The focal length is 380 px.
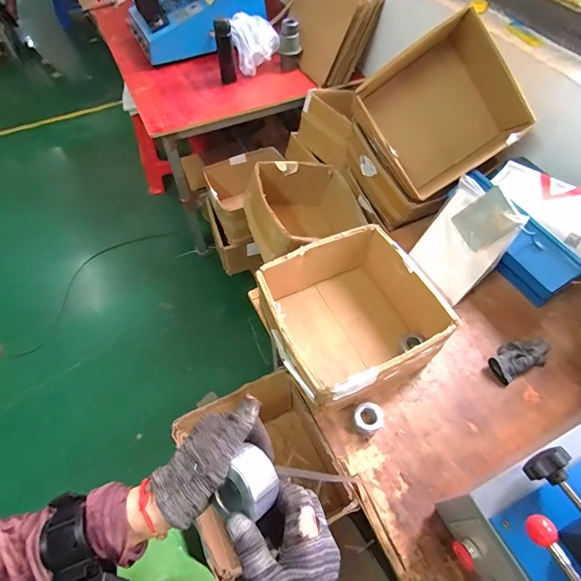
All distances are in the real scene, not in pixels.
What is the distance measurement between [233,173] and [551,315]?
1.21 metres

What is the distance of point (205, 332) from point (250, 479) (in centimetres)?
135.9

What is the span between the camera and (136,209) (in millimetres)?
2141

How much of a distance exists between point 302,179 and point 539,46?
0.72 m

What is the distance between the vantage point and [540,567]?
51.7 centimetres

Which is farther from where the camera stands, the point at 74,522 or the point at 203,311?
the point at 203,311

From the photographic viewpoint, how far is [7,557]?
0.992ft

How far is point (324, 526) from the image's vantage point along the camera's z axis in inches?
12.97

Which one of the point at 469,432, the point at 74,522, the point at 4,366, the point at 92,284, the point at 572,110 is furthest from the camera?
the point at 92,284

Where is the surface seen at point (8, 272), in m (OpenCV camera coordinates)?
(-1.402, -0.091, 1.879)

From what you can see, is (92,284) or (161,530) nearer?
(161,530)

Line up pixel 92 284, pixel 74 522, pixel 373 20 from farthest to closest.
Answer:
1. pixel 92 284
2. pixel 373 20
3. pixel 74 522

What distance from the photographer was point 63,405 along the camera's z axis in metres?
1.45

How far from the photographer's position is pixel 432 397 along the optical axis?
85.3 cm

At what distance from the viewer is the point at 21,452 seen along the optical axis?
53.37 inches

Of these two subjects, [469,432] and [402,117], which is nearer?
[469,432]

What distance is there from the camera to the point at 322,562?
0.979 feet

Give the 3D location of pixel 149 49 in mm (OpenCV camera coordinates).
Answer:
(-548, -941, 1471)

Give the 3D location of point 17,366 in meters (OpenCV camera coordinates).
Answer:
(-1.132, 0.317, 1.565)

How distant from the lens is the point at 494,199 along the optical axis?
851 mm

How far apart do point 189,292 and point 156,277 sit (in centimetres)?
20.6

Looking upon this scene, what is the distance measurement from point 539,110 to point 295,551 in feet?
3.70

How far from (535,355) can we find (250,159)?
3.983ft
